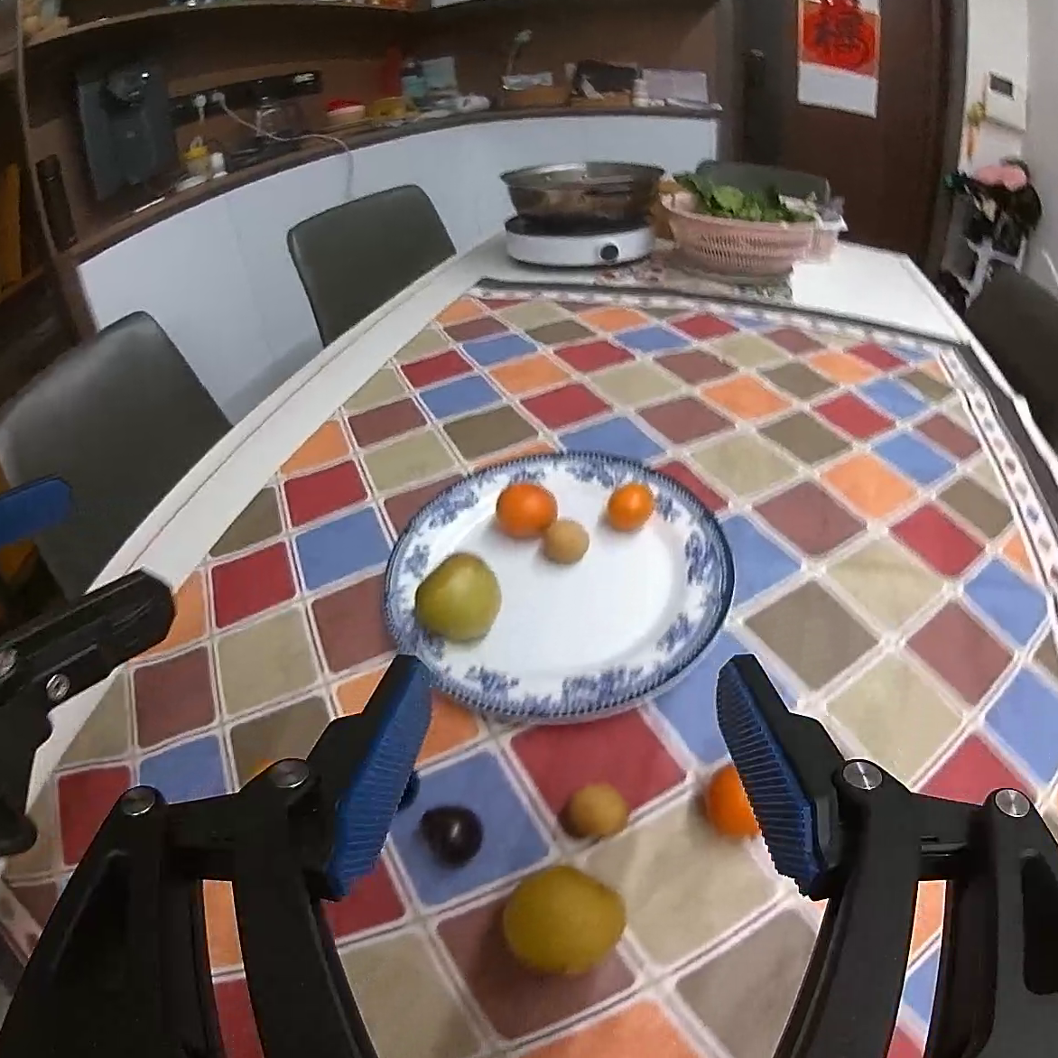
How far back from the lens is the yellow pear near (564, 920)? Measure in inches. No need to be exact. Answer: 7 inches
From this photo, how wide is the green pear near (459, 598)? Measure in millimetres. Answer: 47 millimetres
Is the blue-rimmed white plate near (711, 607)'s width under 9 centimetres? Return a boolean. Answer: false
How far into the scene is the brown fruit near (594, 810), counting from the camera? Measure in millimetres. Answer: 221 millimetres
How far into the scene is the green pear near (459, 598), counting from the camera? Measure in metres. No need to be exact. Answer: 0.29 metres
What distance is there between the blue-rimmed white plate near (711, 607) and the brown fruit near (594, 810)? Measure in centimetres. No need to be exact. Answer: 14 centimetres
